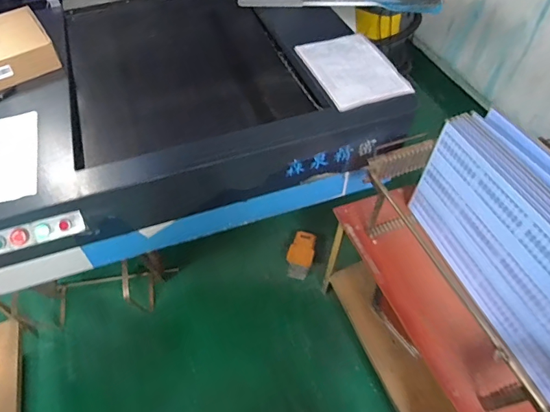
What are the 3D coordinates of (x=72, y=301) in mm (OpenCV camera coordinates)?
(-829, 389, 1617)

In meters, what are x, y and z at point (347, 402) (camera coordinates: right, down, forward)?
(0.237, 0.652, 1.411)

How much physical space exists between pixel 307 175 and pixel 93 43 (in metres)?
0.873

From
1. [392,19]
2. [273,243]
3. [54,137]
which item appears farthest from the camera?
[392,19]

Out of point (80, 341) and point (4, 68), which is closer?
point (4, 68)

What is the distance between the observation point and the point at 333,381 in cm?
145.1

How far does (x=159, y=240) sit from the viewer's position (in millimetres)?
1110

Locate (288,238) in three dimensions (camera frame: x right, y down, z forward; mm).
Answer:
(55, 138, 1799)

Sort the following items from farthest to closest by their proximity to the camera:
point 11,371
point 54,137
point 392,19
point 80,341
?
point 392,19, point 80,341, point 11,371, point 54,137

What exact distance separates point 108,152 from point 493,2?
5.988 ft

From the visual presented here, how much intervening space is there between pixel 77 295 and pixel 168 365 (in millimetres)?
509

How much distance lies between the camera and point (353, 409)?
1398 millimetres

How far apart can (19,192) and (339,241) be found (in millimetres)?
998

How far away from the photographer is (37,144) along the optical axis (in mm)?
981

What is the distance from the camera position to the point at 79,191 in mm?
905

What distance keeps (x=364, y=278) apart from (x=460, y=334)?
1.604 ft

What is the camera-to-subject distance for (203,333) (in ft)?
5.170

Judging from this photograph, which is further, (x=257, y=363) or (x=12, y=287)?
(x=257, y=363)

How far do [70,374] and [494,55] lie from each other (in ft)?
7.373

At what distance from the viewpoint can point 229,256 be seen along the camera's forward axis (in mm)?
1783

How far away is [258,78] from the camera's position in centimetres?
123.7

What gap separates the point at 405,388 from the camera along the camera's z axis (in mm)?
1308
